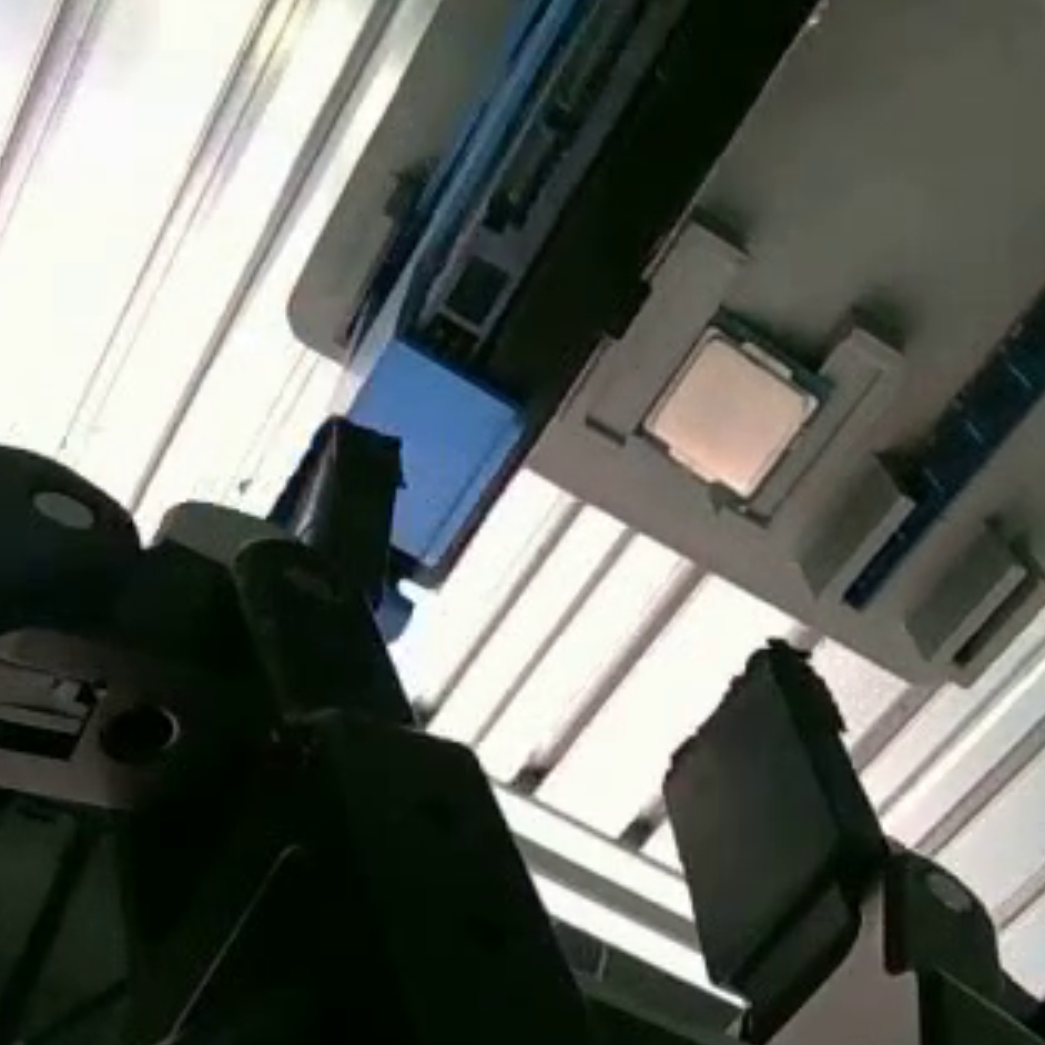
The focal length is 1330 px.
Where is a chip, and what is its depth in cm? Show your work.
Position in the image: (733, 414)
Edges: (690, 471), (770, 357)
Apparent size = sqrt((770 - 690)^2 + (471 - 357)^2) = 139 px
True size ≈ 3.4 cm
Distance from the camera = focal length * true size / apparent size = 1330 * 3.4 / 139 = 32.5 cm
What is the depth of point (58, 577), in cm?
9.6
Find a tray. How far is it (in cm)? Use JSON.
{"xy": [980, 188], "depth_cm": 30.2}
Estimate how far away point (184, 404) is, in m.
0.347
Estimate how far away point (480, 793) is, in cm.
9.1
